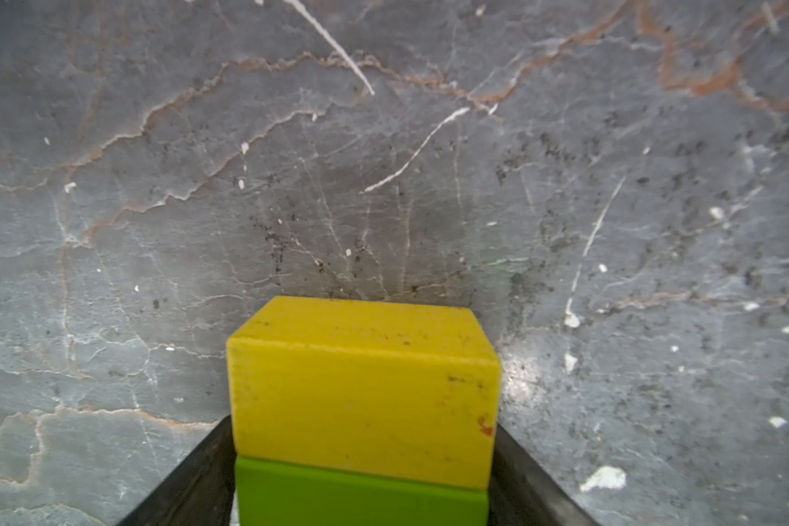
the yellow block at (362,379) relative to gripper	2 mm to the right, 38 mm up and 15 mm back
the green block at (360,503) fingertip range	25 mm
